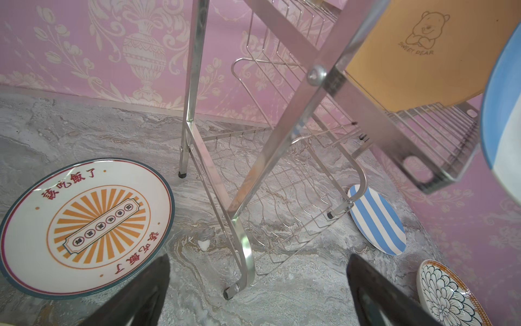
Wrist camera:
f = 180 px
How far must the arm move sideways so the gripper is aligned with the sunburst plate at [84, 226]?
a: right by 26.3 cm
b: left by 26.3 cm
b: left by 26.3 cm
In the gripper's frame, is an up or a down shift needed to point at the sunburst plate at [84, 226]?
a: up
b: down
b: down
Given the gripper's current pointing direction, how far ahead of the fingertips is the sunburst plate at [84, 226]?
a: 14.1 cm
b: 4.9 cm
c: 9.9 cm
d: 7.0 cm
a: 14.1 cm
